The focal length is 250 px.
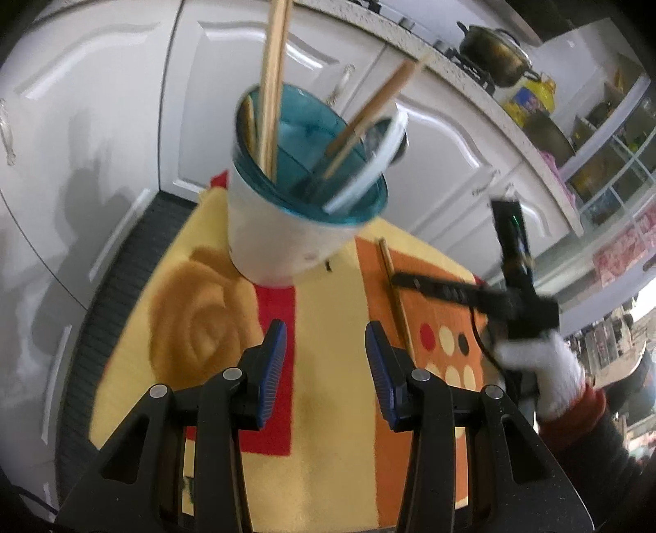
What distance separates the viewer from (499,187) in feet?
1.797

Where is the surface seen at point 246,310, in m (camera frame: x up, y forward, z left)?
(-0.037, 0.209, 0.068)

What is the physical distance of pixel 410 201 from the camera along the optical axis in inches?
25.80

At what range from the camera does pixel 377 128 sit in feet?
0.585

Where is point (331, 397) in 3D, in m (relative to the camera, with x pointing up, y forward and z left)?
(-0.113, 0.202, -0.006)

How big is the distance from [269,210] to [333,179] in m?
0.092

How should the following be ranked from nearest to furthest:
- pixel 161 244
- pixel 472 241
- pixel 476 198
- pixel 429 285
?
1. pixel 429 285
2. pixel 476 198
3. pixel 161 244
4. pixel 472 241

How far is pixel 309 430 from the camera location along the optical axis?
17.8 cm

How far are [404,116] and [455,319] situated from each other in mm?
290

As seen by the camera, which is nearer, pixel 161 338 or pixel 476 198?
pixel 161 338

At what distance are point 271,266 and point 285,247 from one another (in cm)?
3.4

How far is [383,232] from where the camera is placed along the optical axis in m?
0.348

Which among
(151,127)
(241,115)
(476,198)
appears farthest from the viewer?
(476,198)

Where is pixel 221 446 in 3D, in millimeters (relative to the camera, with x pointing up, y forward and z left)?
(-44, 47, 26)

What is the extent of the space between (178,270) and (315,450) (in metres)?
0.194

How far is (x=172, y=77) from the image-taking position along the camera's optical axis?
0.390 meters

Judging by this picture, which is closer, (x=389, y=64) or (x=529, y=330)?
(x=529, y=330)

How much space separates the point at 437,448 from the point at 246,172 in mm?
144

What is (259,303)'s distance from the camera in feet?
0.718

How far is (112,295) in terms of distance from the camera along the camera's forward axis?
0.527 m

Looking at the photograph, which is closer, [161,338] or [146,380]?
[146,380]

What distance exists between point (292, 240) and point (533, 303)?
186mm

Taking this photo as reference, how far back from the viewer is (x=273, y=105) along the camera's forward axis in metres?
0.150
